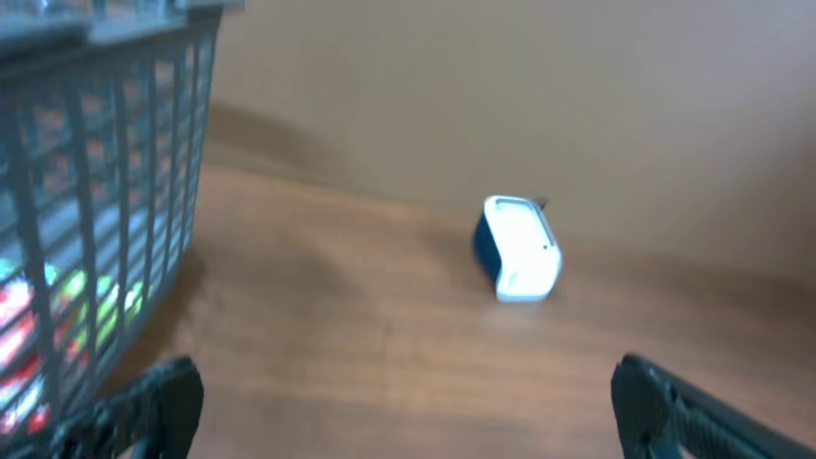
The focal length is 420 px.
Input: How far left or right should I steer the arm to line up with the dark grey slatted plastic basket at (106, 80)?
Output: left: 5.5 inches
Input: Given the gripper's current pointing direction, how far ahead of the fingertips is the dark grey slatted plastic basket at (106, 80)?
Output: 5.1 inches
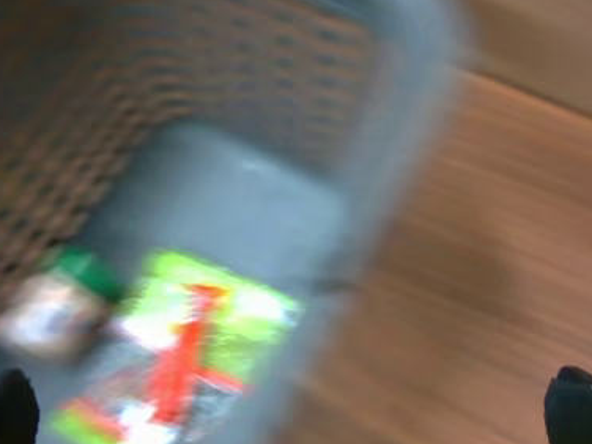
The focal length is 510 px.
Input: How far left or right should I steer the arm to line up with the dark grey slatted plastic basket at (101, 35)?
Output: left: 5.8 inches
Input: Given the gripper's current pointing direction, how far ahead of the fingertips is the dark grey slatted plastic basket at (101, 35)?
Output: 13.3 inches
